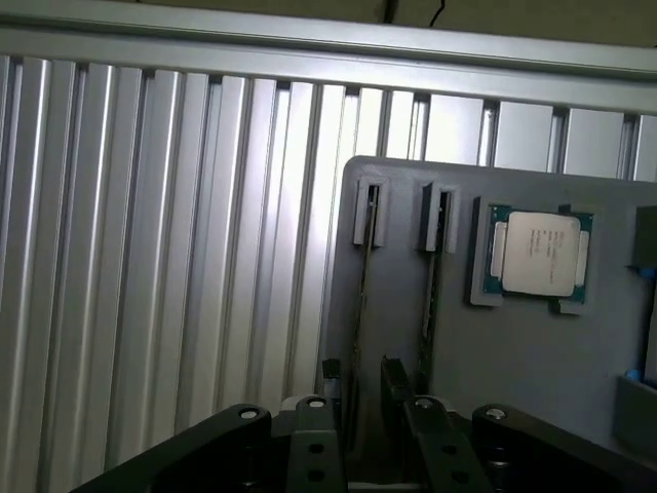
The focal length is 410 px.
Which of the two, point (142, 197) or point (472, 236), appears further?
point (142, 197)

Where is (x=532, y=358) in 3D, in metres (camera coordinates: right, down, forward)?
(0.113, 0.059, 0.221)

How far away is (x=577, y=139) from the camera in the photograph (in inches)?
8.93

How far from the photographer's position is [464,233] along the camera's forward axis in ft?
0.723

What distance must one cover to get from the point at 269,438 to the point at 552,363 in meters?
0.185

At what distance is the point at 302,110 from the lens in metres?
0.234

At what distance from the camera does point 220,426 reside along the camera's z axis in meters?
0.092

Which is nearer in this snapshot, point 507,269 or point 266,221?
point 507,269

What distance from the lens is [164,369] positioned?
236 mm

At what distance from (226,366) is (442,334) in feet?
0.411

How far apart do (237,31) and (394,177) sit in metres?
0.124

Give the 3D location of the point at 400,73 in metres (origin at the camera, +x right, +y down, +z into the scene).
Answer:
(0.042, -0.102, 0.231)

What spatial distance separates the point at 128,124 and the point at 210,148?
50 mm

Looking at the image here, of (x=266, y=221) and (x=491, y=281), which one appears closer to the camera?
(x=491, y=281)

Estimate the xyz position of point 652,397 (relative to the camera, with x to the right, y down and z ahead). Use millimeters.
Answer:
(158, 71, 194)

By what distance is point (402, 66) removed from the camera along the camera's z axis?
231 millimetres

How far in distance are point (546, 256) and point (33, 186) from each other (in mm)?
292

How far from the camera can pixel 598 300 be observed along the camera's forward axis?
0.219 m

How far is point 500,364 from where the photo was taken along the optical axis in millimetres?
221

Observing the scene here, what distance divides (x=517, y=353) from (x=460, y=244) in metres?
0.068

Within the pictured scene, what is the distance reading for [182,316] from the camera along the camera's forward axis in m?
0.236
